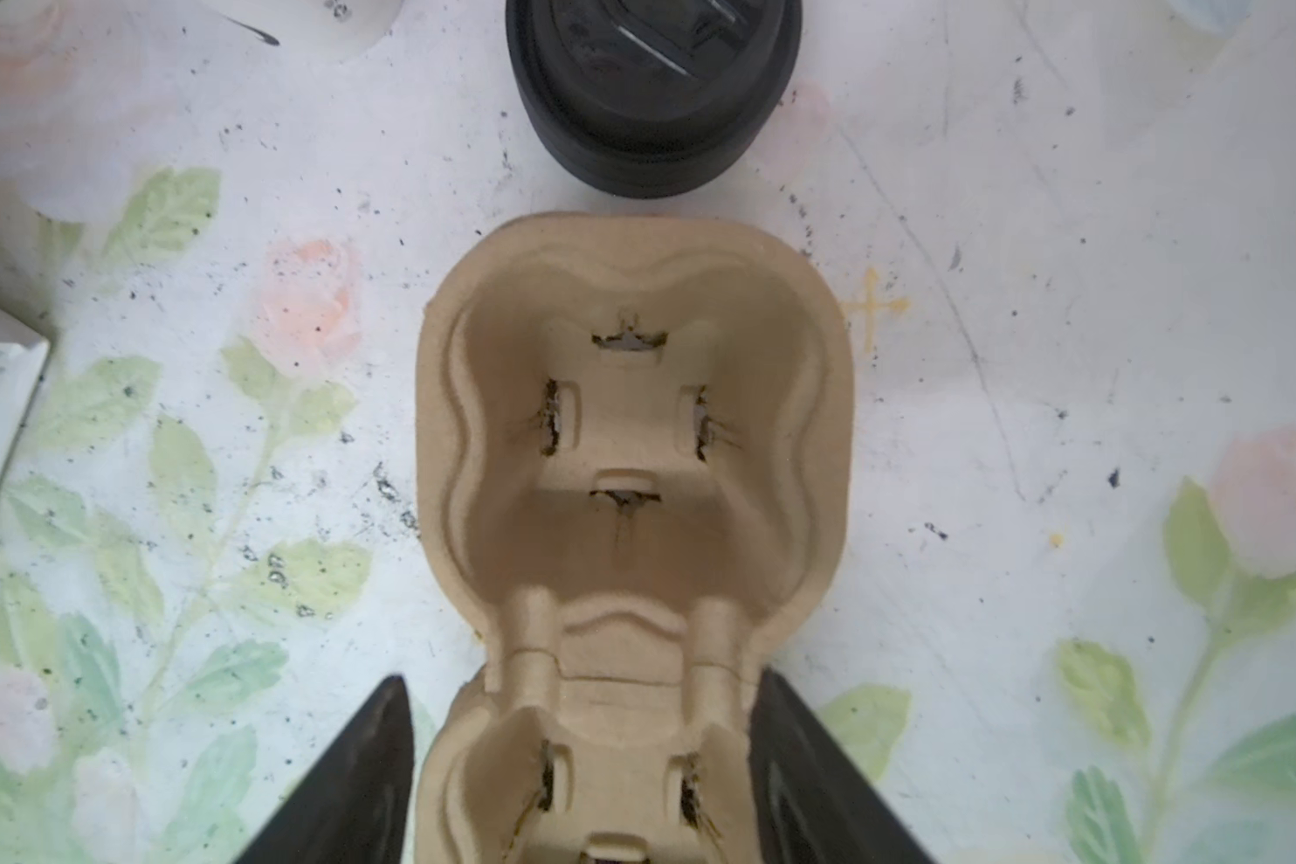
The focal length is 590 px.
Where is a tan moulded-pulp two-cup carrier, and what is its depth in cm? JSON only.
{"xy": [634, 359], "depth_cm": 17.9}
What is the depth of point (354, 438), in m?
0.21
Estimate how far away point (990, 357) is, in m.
0.20
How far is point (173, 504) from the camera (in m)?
0.22
